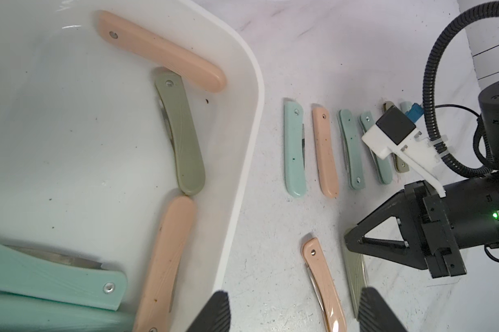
1. Which way must you shift to be aligned with the peach folded knife near (324, 291): left or right?
A. left
B. right
B.
2. If you want to line up with the olive-green folded plastic fruit knife near (355, 271), is it a left or a right move?
A. left
B. right
B.
3. What lateral offset separates the shallow white plastic storage box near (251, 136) from the gripper's fingertips?
A. left: 2.3 cm
B. right: 2.3 cm
A.
